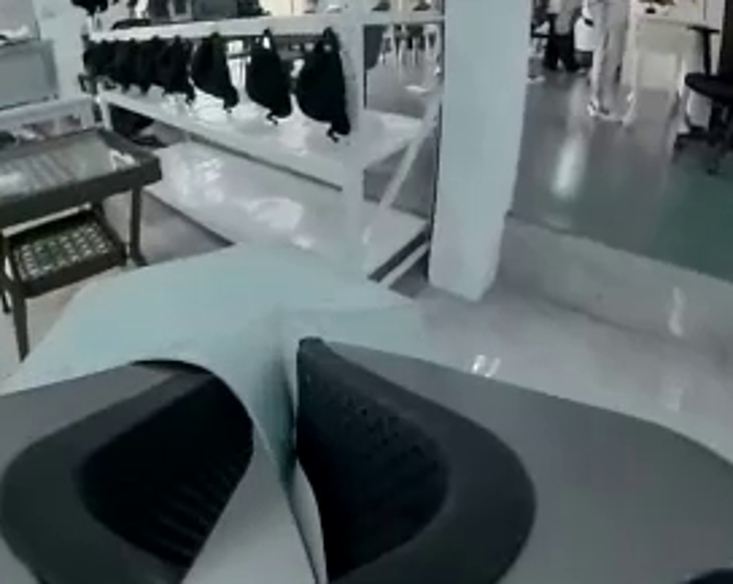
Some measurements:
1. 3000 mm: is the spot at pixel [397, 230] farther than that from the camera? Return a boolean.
False
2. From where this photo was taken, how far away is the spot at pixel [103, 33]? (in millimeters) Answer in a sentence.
The spot at pixel [103, 33] has a depth from the camera of 1566 mm.
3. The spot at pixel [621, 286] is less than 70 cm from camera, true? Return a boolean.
False
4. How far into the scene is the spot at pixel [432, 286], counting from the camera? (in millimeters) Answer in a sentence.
In camera coordinates, the spot at pixel [432, 286] has a depth of 1671 mm.
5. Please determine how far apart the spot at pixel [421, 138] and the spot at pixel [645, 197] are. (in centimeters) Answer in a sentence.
Taking depth into account, the spot at pixel [421, 138] and the spot at pixel [645, 197] are 111.3 cm apart.
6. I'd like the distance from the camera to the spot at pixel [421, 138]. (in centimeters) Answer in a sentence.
The camera is separated from the spot at pixel [421, 138] by 128.7 cm.
